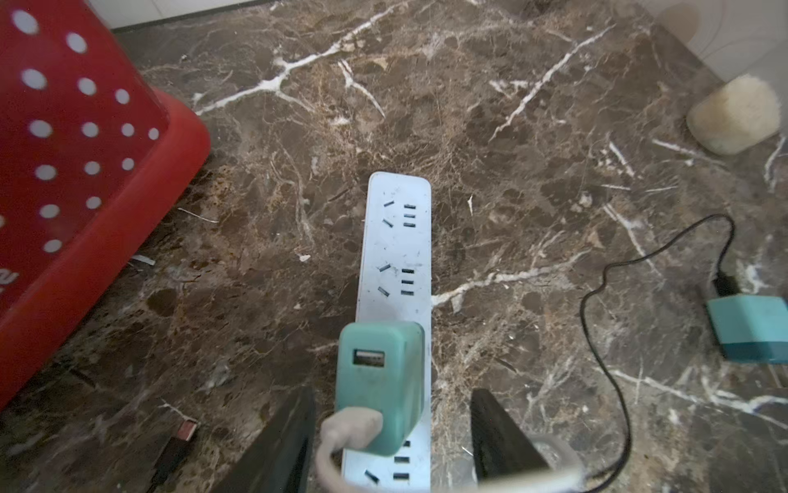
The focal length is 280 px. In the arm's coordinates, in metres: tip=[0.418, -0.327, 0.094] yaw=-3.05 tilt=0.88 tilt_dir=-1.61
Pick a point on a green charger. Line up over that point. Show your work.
Green charger: at (380, 384)
Going straight down, the gripper lands at: (390, 402)
Offset right in the picture ≈ -0.004 m
Offset up in the picture ≈ 0.005 m
Picture right, in the arm's axes = (cos(yaw), sin(yaw)) = (cos(-3.05), sin(-3.05)) = (-0.996, -0.091)
Picture up, in the arm's axes = (-sin(yaw), cos(yaw)) = (0.091, -0.996)
Move = offset right × picture right + offset up × picture up = -0.004 × (-0.996, -0.091) + 0.005 × (0.091, -0.996) = (0.004, -0.005) m
Goal = tip + move = (0.418, -0.327) + (0.004, -0.005) = (0.422, -0.332) m
Length of the move = √(0.004² + (-0.005)²) = 0.006 m
Lined up before moving (within 0.02 m)? 0.006 < 0.02, so yes
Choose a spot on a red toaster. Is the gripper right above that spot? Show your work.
Red toaster: at (76, 170)
Going straight down, the gripper lands at: (390, 402)
Offset right in the picture ≈ -0.141 m
Offset up in the picture ≈ 0.089 m
Picture right, in the arm's axes = (cos(yaw), sin(yaw)) = (cos(-3.05), sin(-3.05)) = (-0.996, -0.091)
Picture up, in the arm's axes = (-sin(yaw), cos(yaw)) = (0.091, -0.996)
Move = offset right × picture right + offset up × picture up = -0.141 × (-0.996, -0.091) + 0.089 × (0.091, -0.996) = (0.149, -0.076) m
Goal = tip + move = (0.418, -0.327) + (0.149, -0.076) = (0.567, -0.403) m
Length of the move = √(0.149² + (-0.076)²) = 0.167 m
Lined up (within 0.02 m)? 0.167 ≥ 0.02, so no
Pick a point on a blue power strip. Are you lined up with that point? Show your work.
Blue power strip: at (394, 239)
Going straight down, the gripper lands at: (390, 402)
Offset right in the picture ≈ 0.010 m
Offset up in the picture ≈ 0.080 m
Picture right, in the arm's axes = (cos(yaw), sin(yaw)) = (cos(-3.05), sin(-3.05)) = (-0.996, -0.091)
Picture up, in the arm's axes = (-sin(yaw), cos(yaw)) = (0.091, -0.996)
Move = offset right × picture right + offset up × picture up = 0.010 × (-0.996, -0.091) + 0.080 × (0.091, -0.996) = (-0.003, -0.081) m
Goal = tip + move = (0.418, -0.327) + (-0.003, -0.081) = (0.415, -0.408) m
Length of the move = √((-0.003)² + (-0.081)²) = 0.081 m
Lined up (within 0.02 m)? 0.081 ≥ 0.02, so no
